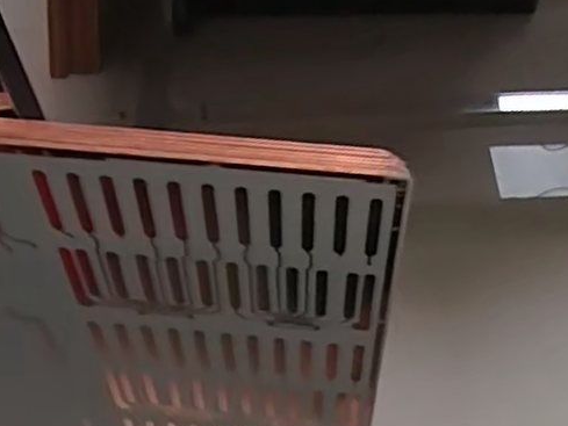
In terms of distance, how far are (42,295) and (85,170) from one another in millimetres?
144

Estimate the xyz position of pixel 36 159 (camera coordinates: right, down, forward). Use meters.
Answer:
(-0.134, -0.031, 0.434)

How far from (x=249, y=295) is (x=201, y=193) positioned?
4.14 inches

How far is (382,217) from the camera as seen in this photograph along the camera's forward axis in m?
0.434

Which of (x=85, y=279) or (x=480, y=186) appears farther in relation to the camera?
(x=480, y=186)

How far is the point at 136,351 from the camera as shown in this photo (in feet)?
1.948

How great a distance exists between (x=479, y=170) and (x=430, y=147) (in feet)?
0.234

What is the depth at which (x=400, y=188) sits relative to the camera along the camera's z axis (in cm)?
41.6

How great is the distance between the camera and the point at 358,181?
1.368ft

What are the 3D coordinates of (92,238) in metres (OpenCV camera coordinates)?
(-0.116, 0.014, 0.487)

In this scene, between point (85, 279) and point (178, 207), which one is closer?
point (178, 207)

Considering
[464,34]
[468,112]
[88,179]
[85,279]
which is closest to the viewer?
[88,179]

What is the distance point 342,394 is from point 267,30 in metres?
0.689

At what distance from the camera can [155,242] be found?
0.482 m

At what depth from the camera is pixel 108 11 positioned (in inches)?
44.44

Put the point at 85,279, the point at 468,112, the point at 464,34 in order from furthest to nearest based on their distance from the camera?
the point at 464,34 → the point at 468,112 → the point at 85,279

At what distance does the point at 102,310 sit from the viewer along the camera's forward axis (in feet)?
1.803

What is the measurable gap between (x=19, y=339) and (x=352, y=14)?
29.11 inches

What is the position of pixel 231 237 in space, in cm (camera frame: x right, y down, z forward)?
(-3.0, 1.3, 47.0)

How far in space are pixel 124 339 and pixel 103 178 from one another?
0.581 ft

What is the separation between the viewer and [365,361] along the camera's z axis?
571 mm

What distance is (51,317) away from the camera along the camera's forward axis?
1.869ft
